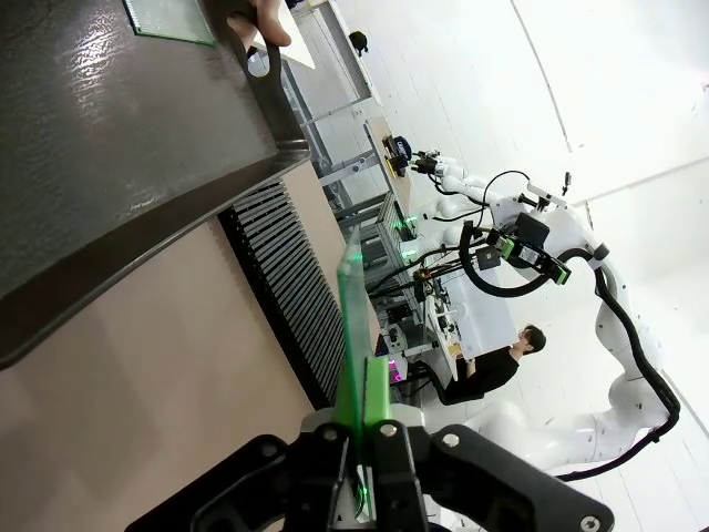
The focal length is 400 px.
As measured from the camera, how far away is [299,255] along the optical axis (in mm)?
568

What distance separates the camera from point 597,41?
3.25m

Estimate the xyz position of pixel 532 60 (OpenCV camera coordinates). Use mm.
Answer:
(1853, -2208, 3511)

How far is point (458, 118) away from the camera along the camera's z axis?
12.806 ft

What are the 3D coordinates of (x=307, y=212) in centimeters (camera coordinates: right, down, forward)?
(-8.5, -10.7, 71.4)

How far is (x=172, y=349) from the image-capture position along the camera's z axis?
1.009 ft

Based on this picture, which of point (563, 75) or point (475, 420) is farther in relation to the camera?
point (563, 75)

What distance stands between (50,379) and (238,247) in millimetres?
279

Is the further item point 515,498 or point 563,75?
point 563,75

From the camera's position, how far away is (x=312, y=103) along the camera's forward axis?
383.8 centimetres

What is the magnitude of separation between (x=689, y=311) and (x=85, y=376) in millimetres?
4983

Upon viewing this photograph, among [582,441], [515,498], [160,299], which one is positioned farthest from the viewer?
[582,441]

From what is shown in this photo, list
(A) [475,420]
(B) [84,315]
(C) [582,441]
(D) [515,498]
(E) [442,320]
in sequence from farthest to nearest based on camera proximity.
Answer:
(E) [442,320]
(A) [475,420]
(C) [582,441]
(B) [84,315]
(D) [515,498]

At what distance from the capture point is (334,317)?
0.62m

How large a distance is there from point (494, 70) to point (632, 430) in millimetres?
3944

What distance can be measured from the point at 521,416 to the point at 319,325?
1.682 feet

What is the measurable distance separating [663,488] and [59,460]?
3.49m

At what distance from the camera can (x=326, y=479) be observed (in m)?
0.09

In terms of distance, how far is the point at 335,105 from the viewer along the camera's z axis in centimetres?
380.9

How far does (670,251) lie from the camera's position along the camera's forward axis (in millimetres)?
3909

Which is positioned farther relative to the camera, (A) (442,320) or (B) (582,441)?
(A) (442,320)

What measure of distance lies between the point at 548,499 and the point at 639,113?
16.173ft

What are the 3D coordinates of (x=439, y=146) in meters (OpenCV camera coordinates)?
(0.893, -1.322, 4.051)
